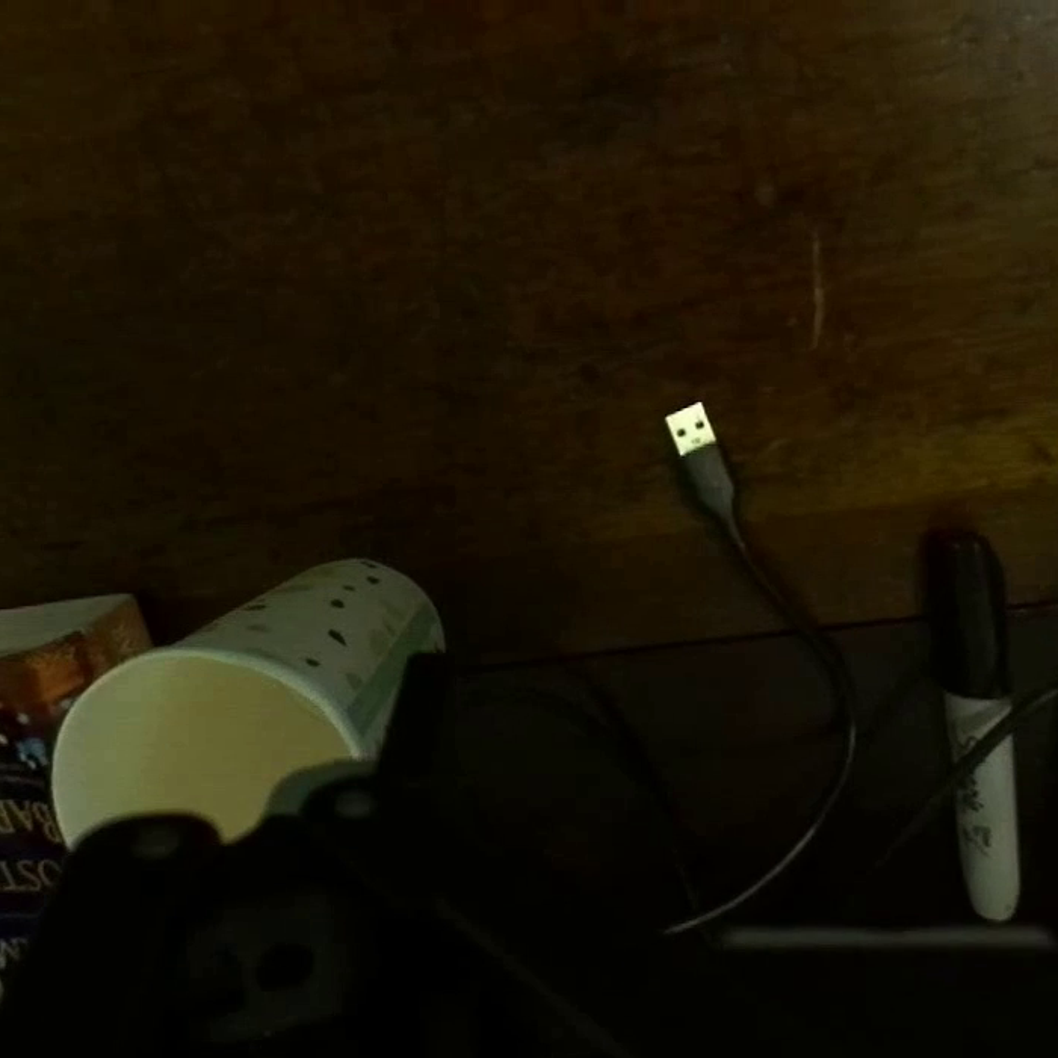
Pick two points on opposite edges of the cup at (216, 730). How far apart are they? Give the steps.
Actual size ≈ 12.1 cm
Opposite edges: (56, 812), (437, 620)
Size in pixels = √((437 − 56)² + (812 − 620)²) = 427 px
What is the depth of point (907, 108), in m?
0.296
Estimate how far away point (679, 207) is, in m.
0.313
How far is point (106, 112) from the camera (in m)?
0.328
